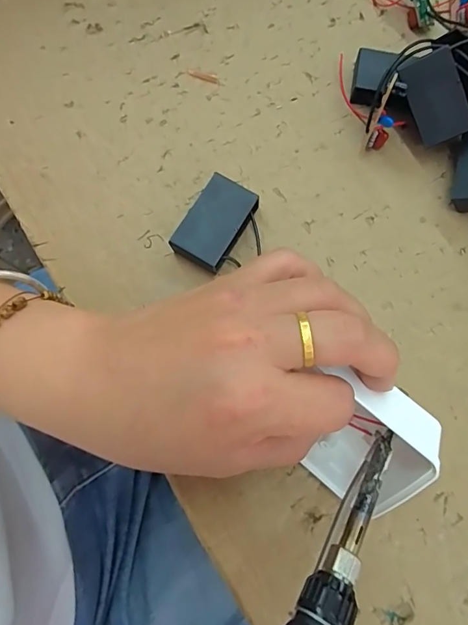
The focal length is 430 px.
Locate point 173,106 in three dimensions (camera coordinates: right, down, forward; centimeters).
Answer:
(-3.7, -12.8, 25.6)

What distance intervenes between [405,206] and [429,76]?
0.07m

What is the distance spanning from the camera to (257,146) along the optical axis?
0.817ft

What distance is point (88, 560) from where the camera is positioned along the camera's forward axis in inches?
13.08

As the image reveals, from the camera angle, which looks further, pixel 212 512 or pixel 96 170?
pixel 96 170

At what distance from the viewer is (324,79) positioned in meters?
0.25

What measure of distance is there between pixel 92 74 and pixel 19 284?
146 millimetres

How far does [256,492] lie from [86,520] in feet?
0.55

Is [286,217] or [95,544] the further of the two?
[95,544]

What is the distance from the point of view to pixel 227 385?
144 millimetres

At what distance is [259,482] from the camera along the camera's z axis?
0.23m

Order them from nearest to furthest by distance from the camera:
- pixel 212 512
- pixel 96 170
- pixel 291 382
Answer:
1. pixel 291 382
2. pixel 212 512
3. pixel 96 170

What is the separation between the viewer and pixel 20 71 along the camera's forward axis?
10.48 inches

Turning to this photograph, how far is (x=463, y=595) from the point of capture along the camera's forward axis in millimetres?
212

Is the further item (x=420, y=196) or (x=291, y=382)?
(x=420, y=196)

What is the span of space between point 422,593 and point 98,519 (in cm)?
23.0

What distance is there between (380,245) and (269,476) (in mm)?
136

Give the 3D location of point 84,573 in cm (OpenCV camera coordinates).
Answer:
(-9.7, 16.9, 32.5)

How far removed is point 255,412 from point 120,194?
0.16 m

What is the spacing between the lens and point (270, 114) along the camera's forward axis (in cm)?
25.3

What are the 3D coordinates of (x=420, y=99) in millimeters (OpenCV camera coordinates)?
(105, -119, 219)

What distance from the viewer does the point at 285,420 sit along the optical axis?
149 millimetres

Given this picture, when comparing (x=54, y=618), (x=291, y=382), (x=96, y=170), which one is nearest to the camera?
(x=291, y=382)
